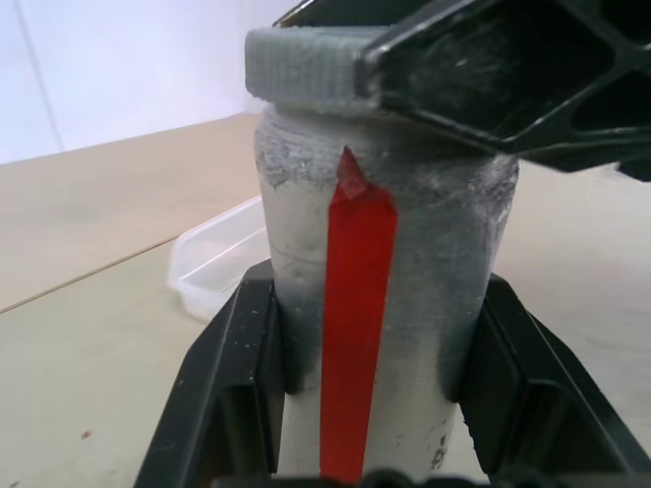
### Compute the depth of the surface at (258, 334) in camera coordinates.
The distance between the lens and the surface at (258, 334) is 6.5cm.

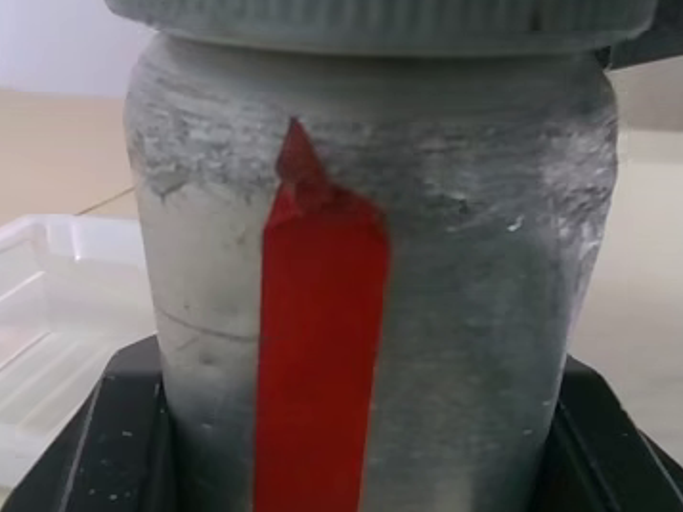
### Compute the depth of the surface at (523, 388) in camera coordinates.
The distance between the lens and the surface at (523, 388) is 6.7cm.

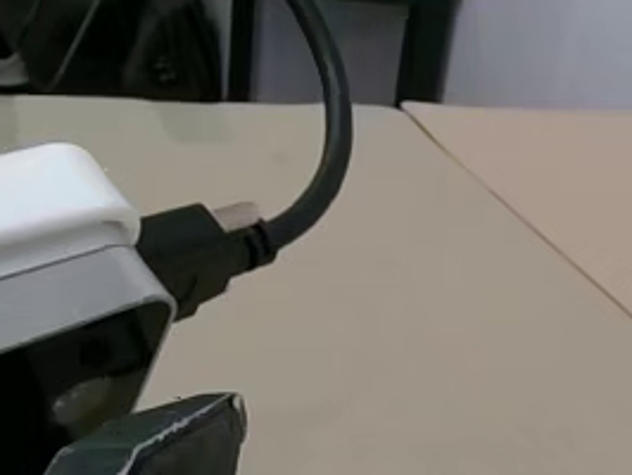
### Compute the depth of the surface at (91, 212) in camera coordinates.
The distance between the lens and the surface at (91, 212) is 12.5cm.

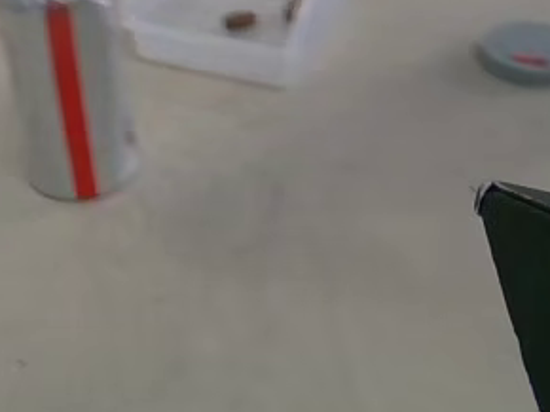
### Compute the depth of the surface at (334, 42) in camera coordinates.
The distance between the lens and the surface at (334, 42) is 39.5cm.

